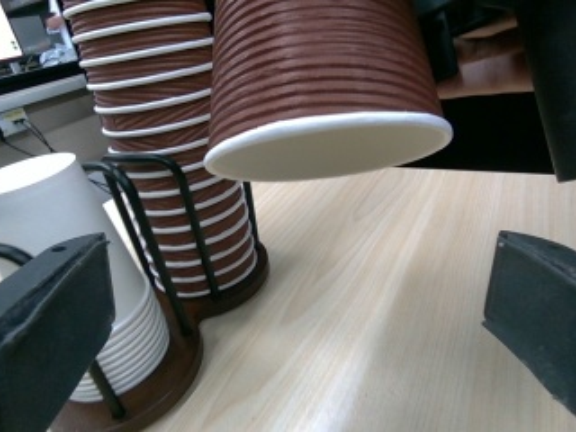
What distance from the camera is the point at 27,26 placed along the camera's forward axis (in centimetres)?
418.7

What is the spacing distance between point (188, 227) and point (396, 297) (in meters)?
0.15

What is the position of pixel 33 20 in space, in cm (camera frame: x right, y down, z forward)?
(-287.0, -220.3, 422.6)

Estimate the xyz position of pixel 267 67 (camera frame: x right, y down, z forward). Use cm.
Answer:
(-0.6, -4.5, 11.9)

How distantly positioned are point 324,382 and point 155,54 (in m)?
0.21

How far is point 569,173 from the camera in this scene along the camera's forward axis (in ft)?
0.50

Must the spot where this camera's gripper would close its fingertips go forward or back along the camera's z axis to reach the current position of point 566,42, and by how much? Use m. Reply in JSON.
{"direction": "forward", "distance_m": 0.034}

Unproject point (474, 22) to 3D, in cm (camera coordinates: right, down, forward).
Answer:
(8.6, -9.0, 18.5)

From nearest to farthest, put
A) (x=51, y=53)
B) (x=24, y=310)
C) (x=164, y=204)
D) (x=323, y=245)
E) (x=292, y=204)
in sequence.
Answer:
(x=24, y=310) → (x=164, y=204) → (x=323, y=245) → (x=292, y=204) → (x=51, y=53)

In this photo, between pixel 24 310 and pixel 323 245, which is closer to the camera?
pixel 24 310

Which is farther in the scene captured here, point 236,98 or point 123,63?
point 123,63

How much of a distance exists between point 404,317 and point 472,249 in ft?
0.32

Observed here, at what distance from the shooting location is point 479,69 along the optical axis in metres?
0.20

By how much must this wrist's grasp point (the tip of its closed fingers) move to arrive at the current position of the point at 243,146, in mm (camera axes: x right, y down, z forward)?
(-18, -29, 8)

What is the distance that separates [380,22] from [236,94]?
0.05m

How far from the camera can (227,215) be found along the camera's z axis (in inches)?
10.89

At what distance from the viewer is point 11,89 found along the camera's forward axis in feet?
3.13

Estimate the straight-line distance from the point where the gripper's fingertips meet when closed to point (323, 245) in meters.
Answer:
0.24

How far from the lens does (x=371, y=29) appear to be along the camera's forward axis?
12.0 centimetres

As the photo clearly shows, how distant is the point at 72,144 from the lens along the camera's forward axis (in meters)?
1.56

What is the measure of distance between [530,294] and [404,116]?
60 mm

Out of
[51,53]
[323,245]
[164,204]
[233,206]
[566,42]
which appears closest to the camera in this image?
[566,42]

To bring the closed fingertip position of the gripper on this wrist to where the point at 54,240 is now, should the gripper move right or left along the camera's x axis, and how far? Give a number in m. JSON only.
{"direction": "left", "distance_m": 0.117}

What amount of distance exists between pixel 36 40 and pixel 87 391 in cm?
531.4

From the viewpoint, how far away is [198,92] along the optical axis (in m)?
0.24

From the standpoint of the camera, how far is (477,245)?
0.32 meters

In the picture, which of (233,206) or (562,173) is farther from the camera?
(233,206)
